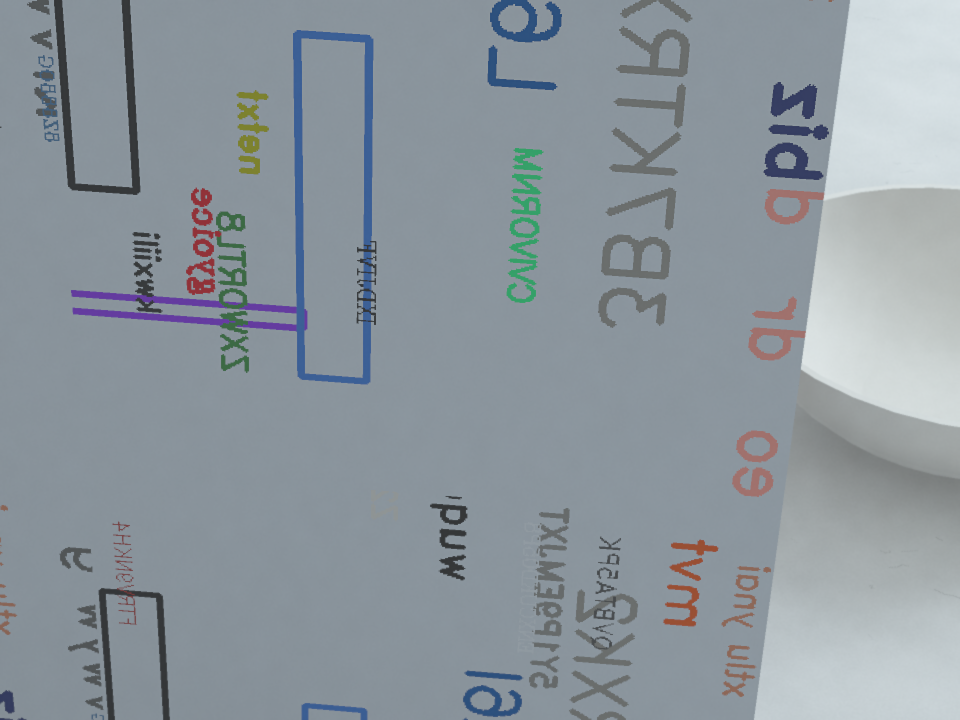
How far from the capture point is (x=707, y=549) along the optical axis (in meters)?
0.502

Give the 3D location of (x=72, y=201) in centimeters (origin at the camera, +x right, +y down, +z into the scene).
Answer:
(-8.7, -3.4, 46.7)

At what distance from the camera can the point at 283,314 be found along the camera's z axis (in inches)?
18.81

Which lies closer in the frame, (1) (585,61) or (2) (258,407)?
(1) (585,61)

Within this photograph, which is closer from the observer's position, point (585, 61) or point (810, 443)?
point (585, 61)

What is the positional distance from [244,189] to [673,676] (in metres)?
0.160

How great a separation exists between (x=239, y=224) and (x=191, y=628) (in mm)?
114

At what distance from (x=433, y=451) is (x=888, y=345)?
0.371 meters

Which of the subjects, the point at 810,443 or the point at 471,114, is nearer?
the point at 471,114

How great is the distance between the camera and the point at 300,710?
21.21 inches

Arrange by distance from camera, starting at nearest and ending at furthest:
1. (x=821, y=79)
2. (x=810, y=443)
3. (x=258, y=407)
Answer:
(x=821, y=79) → (x=258, y=407) → (x=810, y=443)

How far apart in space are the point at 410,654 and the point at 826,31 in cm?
18.7

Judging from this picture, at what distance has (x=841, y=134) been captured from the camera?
98.7cm

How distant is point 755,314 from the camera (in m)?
0.467

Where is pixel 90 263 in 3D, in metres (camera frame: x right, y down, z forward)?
(-0.085, -0.021, 0.475)

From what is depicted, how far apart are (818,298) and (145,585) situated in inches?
14.77

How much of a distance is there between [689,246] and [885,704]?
24.9cm

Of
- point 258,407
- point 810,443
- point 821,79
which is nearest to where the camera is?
point 821,79

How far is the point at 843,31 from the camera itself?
16.98 inches

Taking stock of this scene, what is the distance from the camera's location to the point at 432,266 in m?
0.468

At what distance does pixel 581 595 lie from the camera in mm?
512

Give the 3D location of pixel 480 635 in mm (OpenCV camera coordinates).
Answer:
(0, 66, 521)

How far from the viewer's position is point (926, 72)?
1048 millimetres
